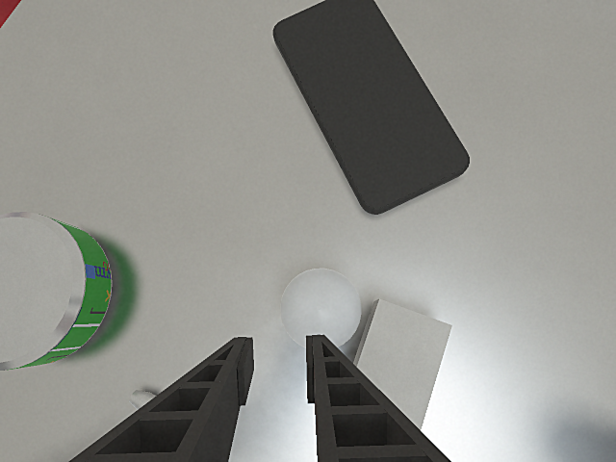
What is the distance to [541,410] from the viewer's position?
21.7cm

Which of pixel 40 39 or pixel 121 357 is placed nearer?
pixel 121 357

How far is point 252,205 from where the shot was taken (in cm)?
25.3

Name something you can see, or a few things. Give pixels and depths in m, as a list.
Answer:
- block (402, 356): 0.198 m
- can (48, 289): 0.214 m
- ball (320, 306): 0.194 m
- phone (370, 103): 0.253 m

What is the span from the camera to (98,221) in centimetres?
25.7

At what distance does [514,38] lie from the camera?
0.265 metres

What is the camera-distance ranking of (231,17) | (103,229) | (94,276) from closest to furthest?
(94,276) < (103,229) < (231,17)

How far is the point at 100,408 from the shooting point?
233 millimetres

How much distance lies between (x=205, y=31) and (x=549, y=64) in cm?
22.8

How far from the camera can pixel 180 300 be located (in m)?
0.243

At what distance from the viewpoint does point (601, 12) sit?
0.866ft

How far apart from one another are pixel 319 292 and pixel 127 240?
0.132 metres

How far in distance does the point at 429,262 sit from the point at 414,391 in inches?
2.97

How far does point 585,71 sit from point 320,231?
0.195 m

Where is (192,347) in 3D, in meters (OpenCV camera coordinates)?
(-0.067, 0.068, 0.237)

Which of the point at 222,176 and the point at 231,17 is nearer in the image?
the point at 222,176

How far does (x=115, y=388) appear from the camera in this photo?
0.235m

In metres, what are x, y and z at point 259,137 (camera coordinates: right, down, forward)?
(-0.031, -0.060, 0.262)
